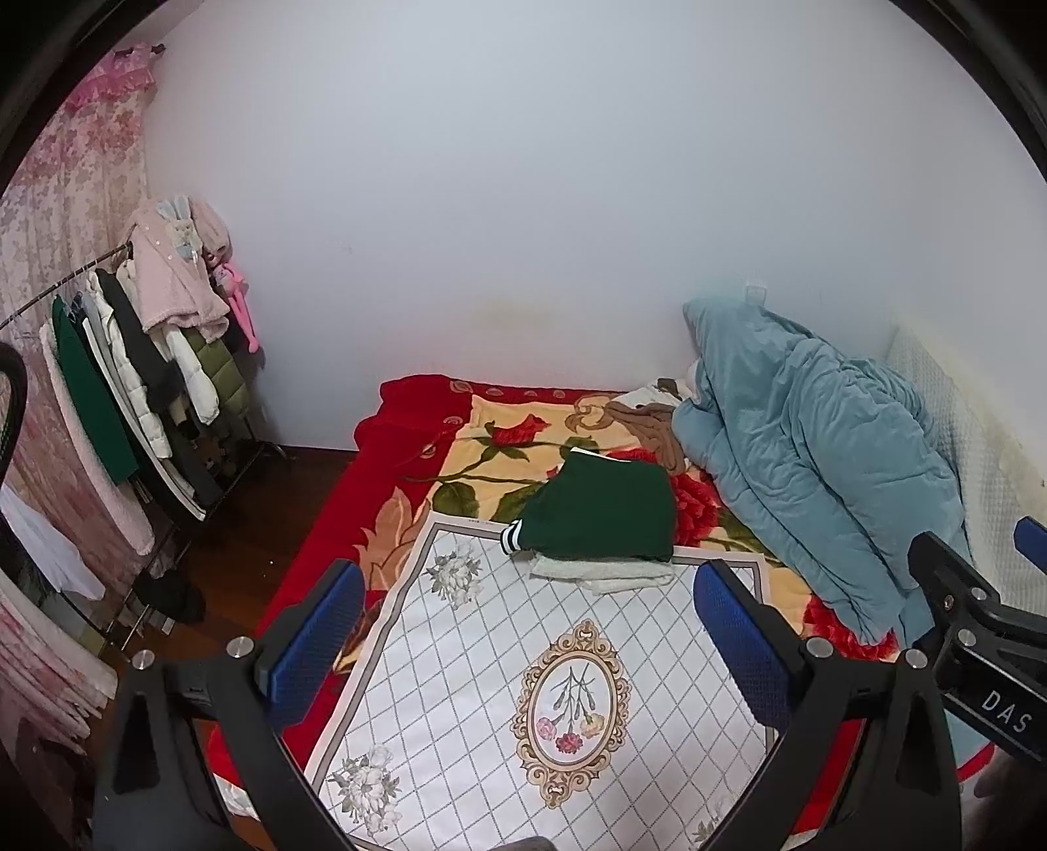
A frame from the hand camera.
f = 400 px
**If you measured straight from the dark green garment at (601, 506) to the light blue quilt at (812, 441) with a ruler, what would you get?**
50.7 centimetres

**I'd like to know the width of the dark green garment at (601, 506).**
29.1 centimetres

